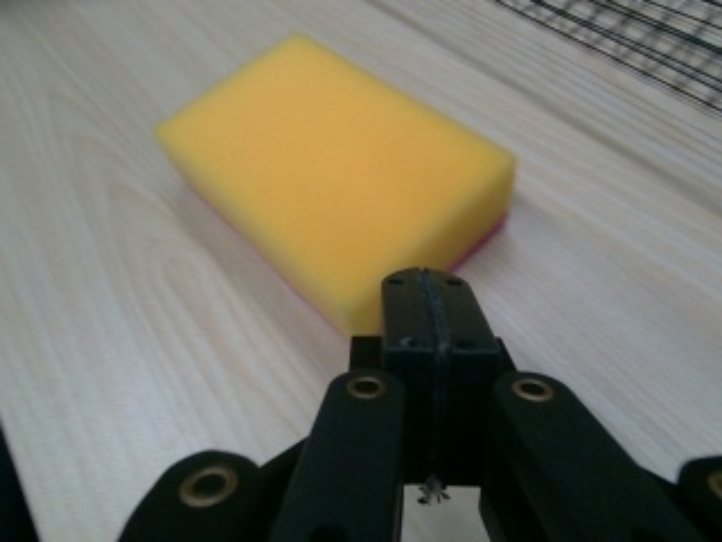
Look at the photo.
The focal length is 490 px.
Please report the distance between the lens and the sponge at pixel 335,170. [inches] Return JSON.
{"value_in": 5.8}
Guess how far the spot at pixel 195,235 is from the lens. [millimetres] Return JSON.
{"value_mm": 186}
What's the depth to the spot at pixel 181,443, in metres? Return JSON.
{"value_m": 0.146}
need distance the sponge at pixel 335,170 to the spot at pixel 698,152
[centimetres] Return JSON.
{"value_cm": 12.7}
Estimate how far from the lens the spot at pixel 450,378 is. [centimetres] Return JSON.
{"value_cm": 7.4}
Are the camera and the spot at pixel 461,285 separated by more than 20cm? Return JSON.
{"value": false}
